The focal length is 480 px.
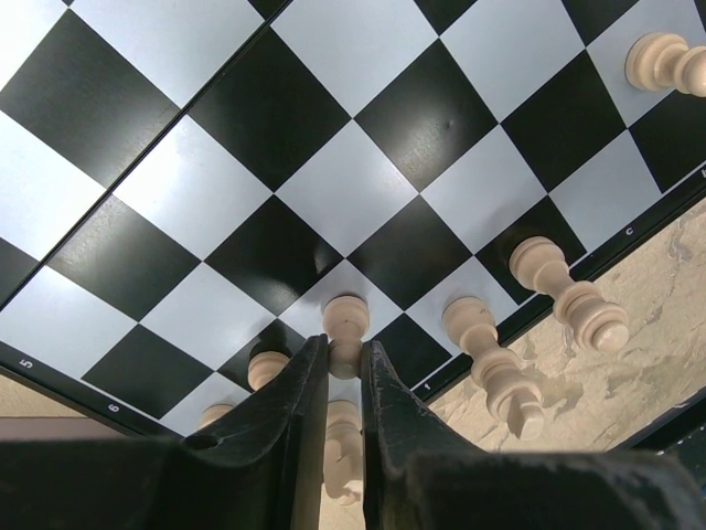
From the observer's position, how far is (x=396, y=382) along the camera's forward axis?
4.08 inches

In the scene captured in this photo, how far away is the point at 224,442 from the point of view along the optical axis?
71mm

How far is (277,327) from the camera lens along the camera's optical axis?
16.6cm

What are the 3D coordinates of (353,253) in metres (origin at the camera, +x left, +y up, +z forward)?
(0.000, 0.004, 0.156)

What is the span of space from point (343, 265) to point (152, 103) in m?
0.07

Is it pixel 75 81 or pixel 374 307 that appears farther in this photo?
pixel 374 307

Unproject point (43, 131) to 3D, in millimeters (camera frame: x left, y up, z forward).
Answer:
(80, 34, 125)

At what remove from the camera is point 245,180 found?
0.456 feet

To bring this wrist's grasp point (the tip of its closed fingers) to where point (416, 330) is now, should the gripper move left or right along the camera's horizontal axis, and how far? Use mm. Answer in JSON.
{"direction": "right", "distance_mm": 26}

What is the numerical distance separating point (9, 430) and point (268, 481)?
0.18m

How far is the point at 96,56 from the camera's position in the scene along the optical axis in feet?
0.39

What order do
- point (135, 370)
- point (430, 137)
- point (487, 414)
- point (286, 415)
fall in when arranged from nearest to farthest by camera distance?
1. point (286, 415)
2. point (430, 137)
3. point (135, 370)
4. point (487, 414)

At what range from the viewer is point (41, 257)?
14.1 centimetres

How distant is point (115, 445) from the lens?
0.109 feet

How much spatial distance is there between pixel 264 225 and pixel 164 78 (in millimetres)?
48

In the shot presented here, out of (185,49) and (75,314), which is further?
(75,314)

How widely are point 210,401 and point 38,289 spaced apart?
0.07m

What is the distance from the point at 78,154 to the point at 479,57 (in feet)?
0.37

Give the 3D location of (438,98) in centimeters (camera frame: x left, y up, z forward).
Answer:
(-2.5, 4.7, 13.6)

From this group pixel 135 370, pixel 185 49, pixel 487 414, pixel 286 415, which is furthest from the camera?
pixel 487 414

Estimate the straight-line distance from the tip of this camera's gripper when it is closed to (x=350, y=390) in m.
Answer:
0.04

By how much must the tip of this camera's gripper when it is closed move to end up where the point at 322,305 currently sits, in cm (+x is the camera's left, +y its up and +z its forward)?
(0.8, 1.1, 1.6)

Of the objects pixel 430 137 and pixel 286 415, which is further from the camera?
pixel 430 137

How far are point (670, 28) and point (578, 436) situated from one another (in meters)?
0.20

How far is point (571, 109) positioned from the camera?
0.469 feet

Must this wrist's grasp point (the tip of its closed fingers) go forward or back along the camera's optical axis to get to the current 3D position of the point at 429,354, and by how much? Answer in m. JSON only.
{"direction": "forward", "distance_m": 0.034}

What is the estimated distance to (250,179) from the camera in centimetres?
13.9
